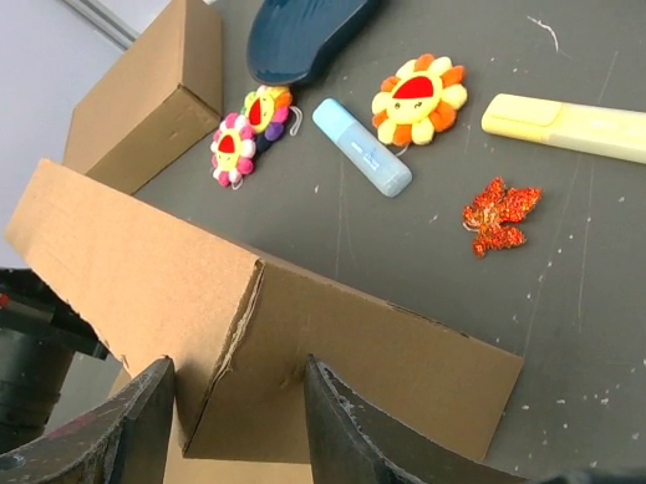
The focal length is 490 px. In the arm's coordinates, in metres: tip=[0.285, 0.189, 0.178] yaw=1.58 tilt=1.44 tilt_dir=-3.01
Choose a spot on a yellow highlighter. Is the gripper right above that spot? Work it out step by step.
Yellow highlighter: at (591, 130)
Where the gripper would land: (240, 369)
Error right in the image ≈ 0.111 m
Error up in the image ≈ 0.145 m
Image right, in the arm's axes = (cos(yaw), sin(yaw)) = (cos(1.58), sin(1.58)) = (-0.009, 1.000)
Image up, in the arm's axes = (-sin(yaw), cos(yaw)) = (-1.000, -0.009)
Move = error right × image right + error up × image up = 0.111 × (-0.009, 1.000) + 0.145 × (-1.000, -0.009) = (-0.146, 0.110) m
New position = tip + move = (0.285, 0.189) + (-0.146, 0.110) = (0.139, 0.299) m
Length of the move = √((-0.146)² + 0.110²) = 0.183 m
Lined up (within 0.02 m)? 0.183 ≥ 0.02, so no
